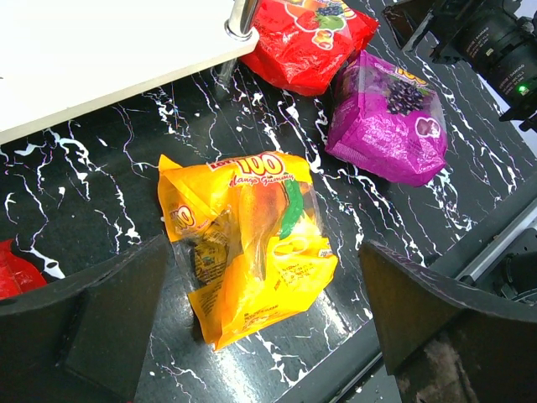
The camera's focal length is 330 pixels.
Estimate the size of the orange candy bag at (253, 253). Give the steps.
Real span ≈ 13.9 cm
Edges: (225, 160), (275, 322)
Span in pixels = √((275 − 225)² + (322 − 160)²) = 170 px
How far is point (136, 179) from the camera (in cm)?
31.3
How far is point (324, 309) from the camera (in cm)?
33.8
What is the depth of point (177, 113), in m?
0.353
